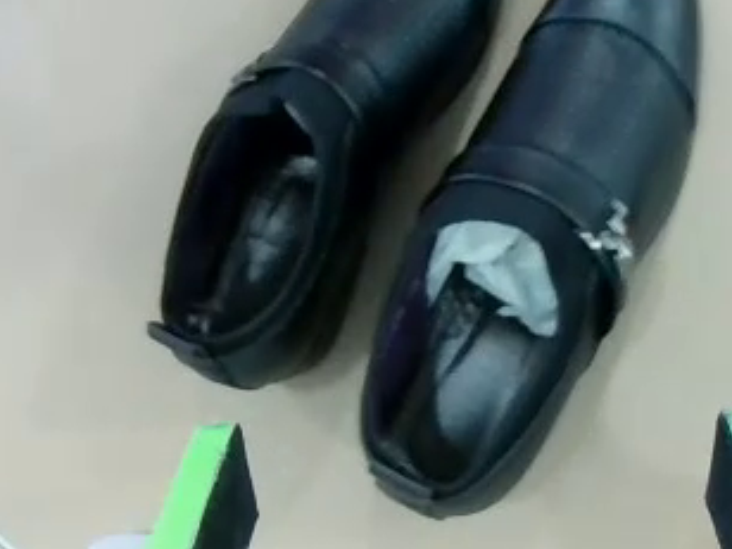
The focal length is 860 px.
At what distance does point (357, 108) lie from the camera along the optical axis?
32.9cm

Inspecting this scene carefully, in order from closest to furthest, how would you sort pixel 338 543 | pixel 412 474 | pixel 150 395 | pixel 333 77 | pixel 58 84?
pixel 412 474 < pixel 333 77 < pixel 338 543 < pixel 150 395 < pixel 58 84

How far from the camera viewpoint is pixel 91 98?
0.463 metres

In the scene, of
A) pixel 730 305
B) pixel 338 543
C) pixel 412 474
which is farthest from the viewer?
pixel 338 543

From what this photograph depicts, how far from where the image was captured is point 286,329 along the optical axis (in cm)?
33.8

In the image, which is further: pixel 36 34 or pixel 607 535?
pixel 36 34

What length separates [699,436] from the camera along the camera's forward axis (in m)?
0.357

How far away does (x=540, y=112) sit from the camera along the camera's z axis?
12.73 inches

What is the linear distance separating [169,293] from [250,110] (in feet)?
0.263

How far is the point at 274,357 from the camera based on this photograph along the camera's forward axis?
0.344 meters

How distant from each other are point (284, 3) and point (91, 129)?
129 mm

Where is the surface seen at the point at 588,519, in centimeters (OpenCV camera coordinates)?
(9.7, 11.1, 36.8)

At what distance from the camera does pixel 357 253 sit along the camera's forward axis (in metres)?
0.364

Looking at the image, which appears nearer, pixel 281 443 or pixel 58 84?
pixel 281 443

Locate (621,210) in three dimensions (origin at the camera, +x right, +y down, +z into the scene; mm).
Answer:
(93, -23, 304)

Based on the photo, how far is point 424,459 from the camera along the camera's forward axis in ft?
1.022

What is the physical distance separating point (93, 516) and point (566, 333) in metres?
0.283

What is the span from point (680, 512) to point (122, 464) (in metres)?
0.278

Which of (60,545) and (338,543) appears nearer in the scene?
(338,543)

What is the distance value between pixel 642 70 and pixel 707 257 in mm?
92

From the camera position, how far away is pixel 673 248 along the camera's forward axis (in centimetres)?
36.7

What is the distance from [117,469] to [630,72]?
32.1cm

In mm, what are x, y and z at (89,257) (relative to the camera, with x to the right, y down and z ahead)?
(-150, -7, 453)
